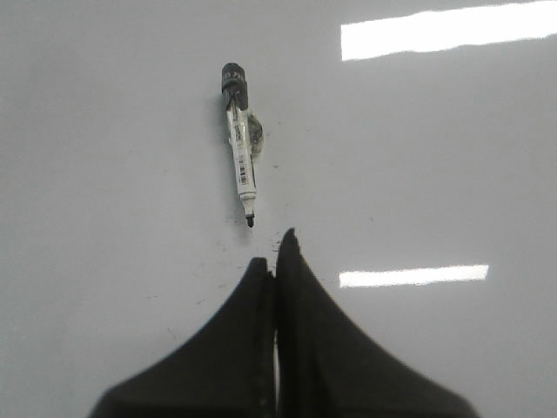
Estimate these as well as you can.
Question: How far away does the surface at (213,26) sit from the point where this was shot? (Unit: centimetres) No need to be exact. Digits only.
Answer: 40

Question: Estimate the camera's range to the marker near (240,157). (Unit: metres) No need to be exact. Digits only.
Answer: 0.34

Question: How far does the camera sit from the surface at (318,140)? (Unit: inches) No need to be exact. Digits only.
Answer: 14

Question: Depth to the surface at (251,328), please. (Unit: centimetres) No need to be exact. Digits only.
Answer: 8

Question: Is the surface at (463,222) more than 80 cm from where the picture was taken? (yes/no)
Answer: No.

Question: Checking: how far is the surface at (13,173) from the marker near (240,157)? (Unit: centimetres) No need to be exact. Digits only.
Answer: 21

